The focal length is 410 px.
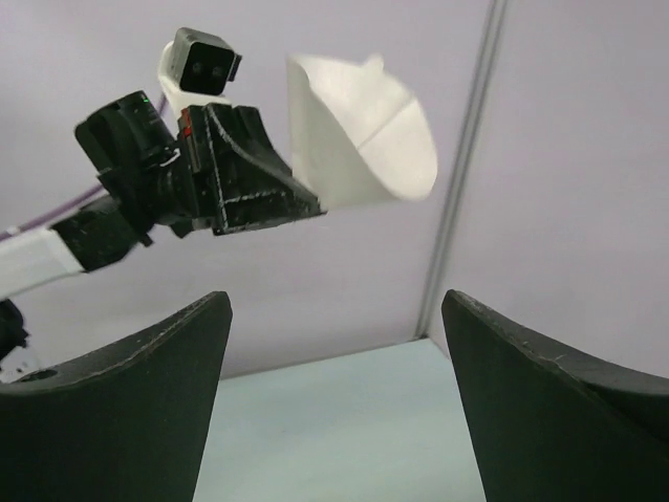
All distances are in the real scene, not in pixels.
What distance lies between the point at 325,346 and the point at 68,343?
1.876 ft

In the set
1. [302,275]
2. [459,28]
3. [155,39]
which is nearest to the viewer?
[155,39]

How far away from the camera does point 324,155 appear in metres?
0.246

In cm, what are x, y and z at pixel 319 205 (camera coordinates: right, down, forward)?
(-1.0, -3.0, 27.1)

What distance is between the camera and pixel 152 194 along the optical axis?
0.354m

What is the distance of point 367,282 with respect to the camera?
1.026 meters

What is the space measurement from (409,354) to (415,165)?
0.882 meters

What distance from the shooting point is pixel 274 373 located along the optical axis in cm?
94.8

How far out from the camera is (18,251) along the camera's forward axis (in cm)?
38.1

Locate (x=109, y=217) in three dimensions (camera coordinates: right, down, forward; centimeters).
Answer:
(-20.0, -3.0, 36.5)

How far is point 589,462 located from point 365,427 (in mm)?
835

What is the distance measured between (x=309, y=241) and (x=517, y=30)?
591mm

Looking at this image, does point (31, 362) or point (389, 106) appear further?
point (31, 362)

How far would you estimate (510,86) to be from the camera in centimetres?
81.3

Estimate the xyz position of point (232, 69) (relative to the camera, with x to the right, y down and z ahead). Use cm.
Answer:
(-8.3, -14.7, 33.3)

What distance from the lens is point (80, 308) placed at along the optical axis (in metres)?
0.791

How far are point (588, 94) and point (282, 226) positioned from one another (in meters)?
0.604

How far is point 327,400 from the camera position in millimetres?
888

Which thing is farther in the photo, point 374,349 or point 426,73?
point 374,349

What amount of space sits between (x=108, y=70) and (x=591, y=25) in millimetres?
764

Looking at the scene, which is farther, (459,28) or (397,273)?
(397,273)

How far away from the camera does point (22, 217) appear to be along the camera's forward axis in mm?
674

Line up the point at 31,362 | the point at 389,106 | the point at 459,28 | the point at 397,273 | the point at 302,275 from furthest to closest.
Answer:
1. the point at 397,273
2. the point at 302,275
3. the point at 459,28
4. the point at 31,362
5. the point at 389,106
